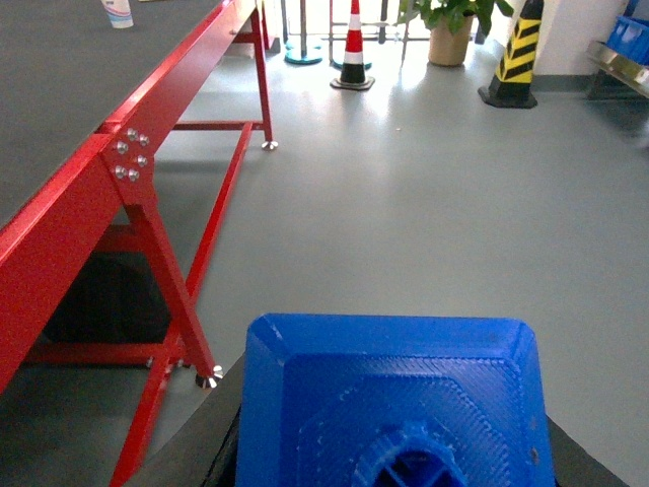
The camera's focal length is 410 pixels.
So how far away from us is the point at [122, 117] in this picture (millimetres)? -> 680 mm.
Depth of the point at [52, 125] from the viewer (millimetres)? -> 646 mm.
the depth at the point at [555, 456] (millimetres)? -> 67 mm.
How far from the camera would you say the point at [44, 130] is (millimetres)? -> 633 mm.
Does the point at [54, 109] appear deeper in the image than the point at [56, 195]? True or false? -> True.
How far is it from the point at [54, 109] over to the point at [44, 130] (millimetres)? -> 86 mm.
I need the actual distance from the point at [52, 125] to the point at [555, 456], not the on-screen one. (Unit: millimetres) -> 789 mm.
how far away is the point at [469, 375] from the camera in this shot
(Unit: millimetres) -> 62 mm.
